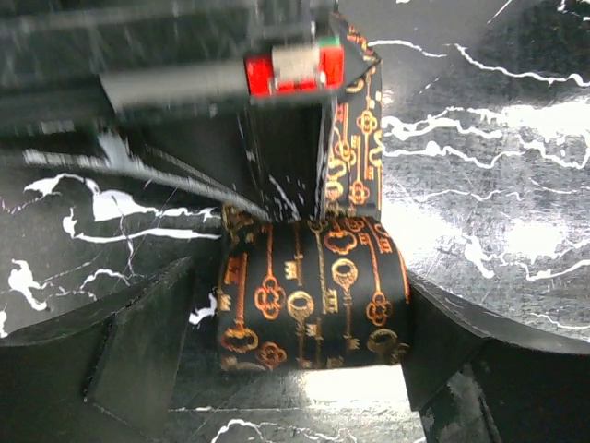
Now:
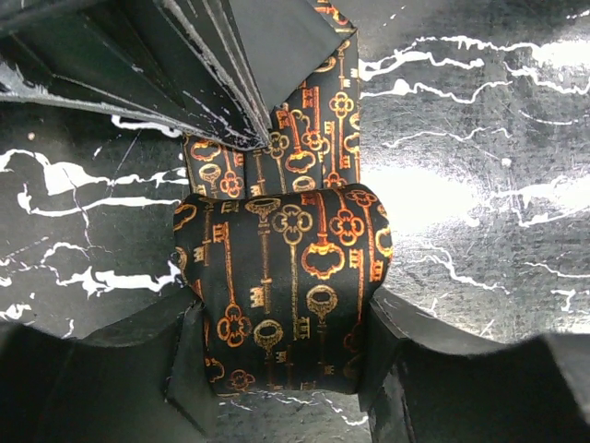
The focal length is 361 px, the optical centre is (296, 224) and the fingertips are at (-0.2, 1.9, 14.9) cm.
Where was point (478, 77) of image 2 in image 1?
[497, 146]
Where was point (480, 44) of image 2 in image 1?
[499, 118]
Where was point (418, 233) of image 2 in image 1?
[441, 281]
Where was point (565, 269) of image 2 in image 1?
[563, 321]
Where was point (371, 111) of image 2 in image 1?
[406, 167]
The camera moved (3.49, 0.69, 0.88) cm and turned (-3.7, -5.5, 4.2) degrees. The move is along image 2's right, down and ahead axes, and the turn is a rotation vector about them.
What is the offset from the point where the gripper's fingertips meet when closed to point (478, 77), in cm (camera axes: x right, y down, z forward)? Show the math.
In image 1: (497, 146)
Lens distortion: small
With the camera's turn undone = (497, 146) rotated by (3.7, 5.5, -4.2) degrees = (542, 98)
Shift in x = 542 - 478 = 64 px
Pixels from centre = 542 - 296 = 246 px
Depth = (focal length × move right - pixels from centre × move ahead) / shift = (361 × 3.49 - 246 × 0.88) / 64 = (1259.89 - 216.48) / 64 = 1043.41 / 64 = 16.3 cm
Right of the camera ≈ 8.4 cm
Down from the camera ≈ -6.7 cm
Offset = (right, down, depth) - fingertips = (8.4, -6.7, 16.3) - (-0.2, 1.9, 14.9) = (8.6, -8.6, 1.4) cm
Would the fingertips close on that exact spot? no
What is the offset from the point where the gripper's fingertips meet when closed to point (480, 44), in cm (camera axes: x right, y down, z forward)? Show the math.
In image 1: (499, 118)
Lens distortion: small
With the camera's turn undone = (499, 118) rotated by (3.7, 5.5, -4.2) degrees = (543, 67)
Shift in x = 543 - 480 = 63 px
Pixels from centre = 543 - 296 = 247 px
Depth = (focal length × move right - pixels from centre × move ahead) / shift = (361 × 3.49 - 247 × 0.88) / 63 = (1259.89 - 217.36) / 63 = 1042.53 / 63 = 16.5 cm
Right of the camera ≈ 8.6 cm
Down from the camera ≈ -8.4 cm
Offset = (right, down, depth) - fingertips = (8.6, -8.4, 16.5) - (-0.2, 1.9, 14.9) = (8.8, -10.3, 1.6) cm
Would the fingertips close on that exact spot? no
